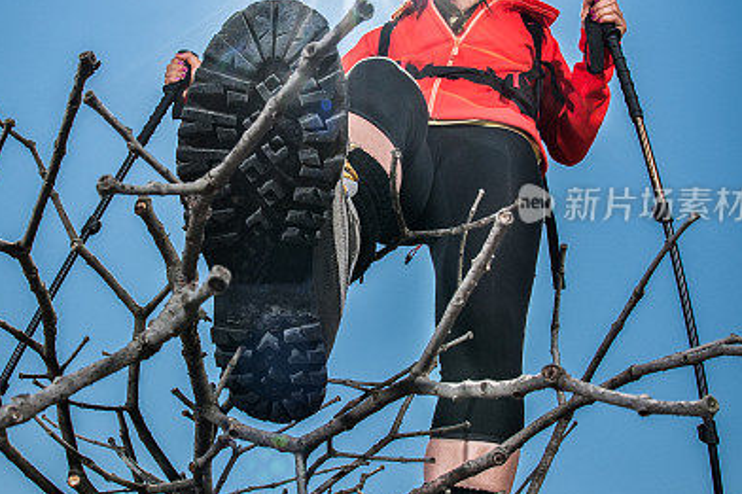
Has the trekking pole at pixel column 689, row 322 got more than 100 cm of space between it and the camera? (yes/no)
Yes.
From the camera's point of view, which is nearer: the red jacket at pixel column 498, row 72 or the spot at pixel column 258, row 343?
Closer: the spot at pixel column 258, row 343
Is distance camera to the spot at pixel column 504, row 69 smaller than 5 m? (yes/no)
Yes.
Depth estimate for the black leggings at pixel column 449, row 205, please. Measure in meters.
The black leggings at pixel column 449, row 205 sits about 2.117 m away.
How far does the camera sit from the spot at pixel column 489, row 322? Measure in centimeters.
201.5 cm from the camera.
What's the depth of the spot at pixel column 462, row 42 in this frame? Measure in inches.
Maybe 88.6 in.
